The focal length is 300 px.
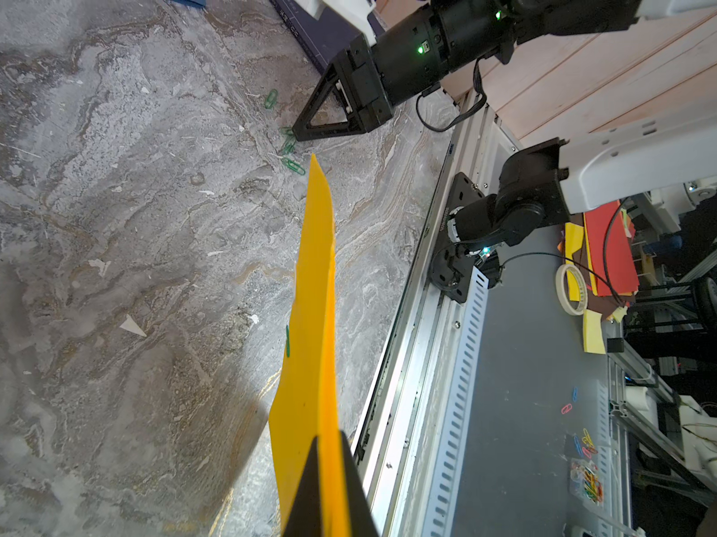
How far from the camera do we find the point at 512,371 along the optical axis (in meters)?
0.462

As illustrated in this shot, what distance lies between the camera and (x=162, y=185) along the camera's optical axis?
9.54 inches

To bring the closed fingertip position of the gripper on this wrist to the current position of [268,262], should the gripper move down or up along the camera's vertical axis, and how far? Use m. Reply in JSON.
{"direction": "up", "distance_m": 0.057}

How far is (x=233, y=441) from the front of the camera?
0.230 meters

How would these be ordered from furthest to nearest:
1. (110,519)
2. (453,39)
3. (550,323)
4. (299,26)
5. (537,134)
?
(537,134)
(550,323)
(299,26)
(453,39)
(110,519)

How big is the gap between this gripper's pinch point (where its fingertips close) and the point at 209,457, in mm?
183

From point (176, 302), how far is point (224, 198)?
9.9 cm

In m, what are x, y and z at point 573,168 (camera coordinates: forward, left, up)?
(0.323, -0.211, 0.093)

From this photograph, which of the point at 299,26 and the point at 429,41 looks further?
the point at 299,26

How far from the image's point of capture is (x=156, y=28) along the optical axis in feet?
0.888

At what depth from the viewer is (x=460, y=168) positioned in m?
0.505

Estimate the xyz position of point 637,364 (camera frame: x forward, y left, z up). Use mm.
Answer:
(678, -569, -186)

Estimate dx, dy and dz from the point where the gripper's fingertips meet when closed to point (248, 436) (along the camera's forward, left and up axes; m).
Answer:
(0.143, 0.081, -0.077)

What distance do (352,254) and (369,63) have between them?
17.0 centimetres

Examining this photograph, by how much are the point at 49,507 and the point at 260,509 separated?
13.6 centimetres

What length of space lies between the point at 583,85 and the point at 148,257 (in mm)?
686

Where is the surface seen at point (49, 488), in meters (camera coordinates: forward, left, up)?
(0.164, 0.190, -0.128)

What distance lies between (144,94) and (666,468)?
1.093m

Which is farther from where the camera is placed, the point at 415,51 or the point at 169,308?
the point at 415,51

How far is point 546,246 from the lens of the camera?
0.611 meters

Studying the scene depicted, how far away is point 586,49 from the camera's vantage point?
0.514 m

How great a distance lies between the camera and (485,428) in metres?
0.402

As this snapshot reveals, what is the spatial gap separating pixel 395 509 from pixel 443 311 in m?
0.214

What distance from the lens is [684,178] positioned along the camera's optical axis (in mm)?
293

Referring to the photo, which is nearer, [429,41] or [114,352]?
[114,352]

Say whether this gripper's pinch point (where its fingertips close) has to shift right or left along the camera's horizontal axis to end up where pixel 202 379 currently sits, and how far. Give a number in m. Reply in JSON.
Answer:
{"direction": "left", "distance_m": 0.115}

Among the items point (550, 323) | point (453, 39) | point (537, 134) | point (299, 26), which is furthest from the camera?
point (537, 134)
